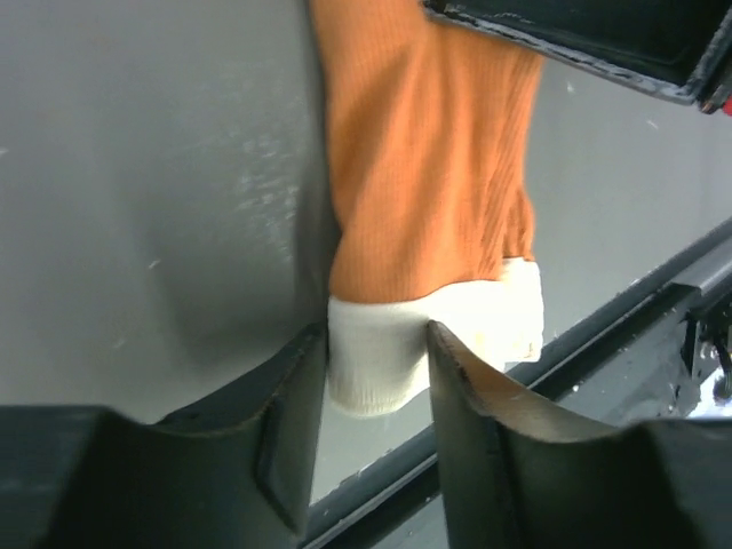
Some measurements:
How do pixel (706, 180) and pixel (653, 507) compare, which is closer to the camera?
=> Pixel (653, 507).
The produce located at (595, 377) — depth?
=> Not in frame.
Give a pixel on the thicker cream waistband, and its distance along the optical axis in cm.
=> (486, 315), 15.9 cm
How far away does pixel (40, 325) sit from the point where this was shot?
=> 10.7 cm.
